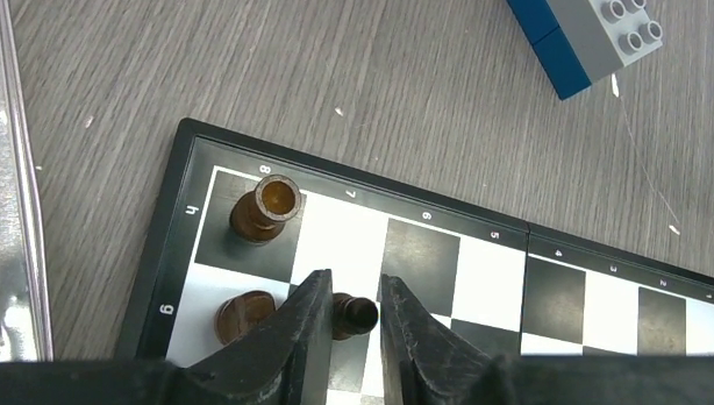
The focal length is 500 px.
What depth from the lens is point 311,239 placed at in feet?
0.57

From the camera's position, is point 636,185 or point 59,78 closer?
point 59,78

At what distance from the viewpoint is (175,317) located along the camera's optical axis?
15.2cm

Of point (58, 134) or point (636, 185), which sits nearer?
point (58, 134)

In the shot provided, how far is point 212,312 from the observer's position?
0.16m

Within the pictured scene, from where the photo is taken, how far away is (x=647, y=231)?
10.21 inches

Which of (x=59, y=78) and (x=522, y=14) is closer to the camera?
(x=59, y=78)

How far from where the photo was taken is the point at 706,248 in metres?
0.27

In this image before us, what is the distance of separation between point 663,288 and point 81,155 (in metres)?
0.25

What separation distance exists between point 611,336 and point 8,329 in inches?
8.86

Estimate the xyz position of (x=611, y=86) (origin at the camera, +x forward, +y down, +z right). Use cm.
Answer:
(27.2, -6.3, 13.8)

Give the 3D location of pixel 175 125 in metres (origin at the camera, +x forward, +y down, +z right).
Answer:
(0.182, -0.028, -0.065)

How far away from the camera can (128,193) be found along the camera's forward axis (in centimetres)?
17.1

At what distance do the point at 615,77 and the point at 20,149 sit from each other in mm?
279

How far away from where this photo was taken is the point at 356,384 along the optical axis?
0.552ft

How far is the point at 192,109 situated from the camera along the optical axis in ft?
0.61

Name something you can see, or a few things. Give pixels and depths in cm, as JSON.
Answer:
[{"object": "board", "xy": [568, 292], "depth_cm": 21.0}]

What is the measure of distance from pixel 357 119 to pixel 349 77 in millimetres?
18
